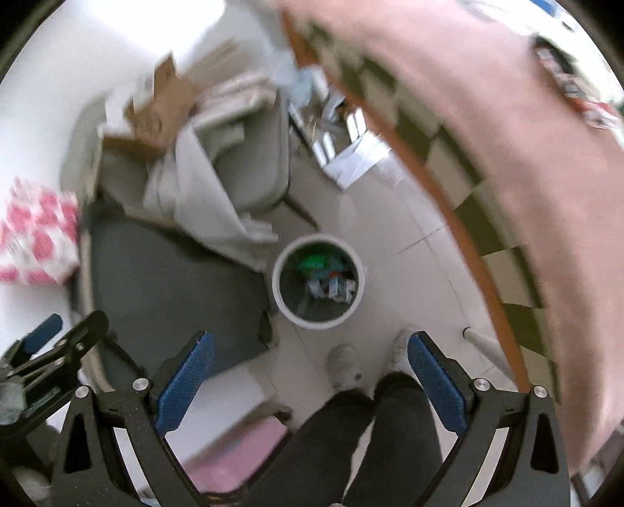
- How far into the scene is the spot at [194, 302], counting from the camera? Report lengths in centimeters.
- About 56.4 cm.
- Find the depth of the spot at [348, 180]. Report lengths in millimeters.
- About 879 mm.
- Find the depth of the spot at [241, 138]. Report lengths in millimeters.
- About 538 mm.
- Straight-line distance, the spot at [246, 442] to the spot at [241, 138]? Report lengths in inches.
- About 35.2 in.
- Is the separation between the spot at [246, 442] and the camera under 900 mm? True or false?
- True.
